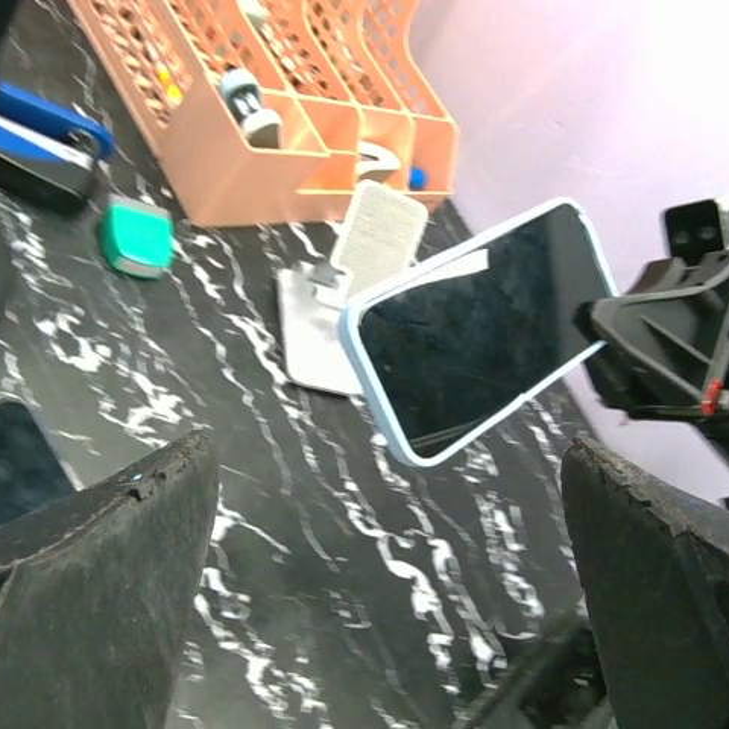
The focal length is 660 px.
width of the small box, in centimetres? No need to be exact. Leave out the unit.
5
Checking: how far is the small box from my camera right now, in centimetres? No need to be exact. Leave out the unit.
45
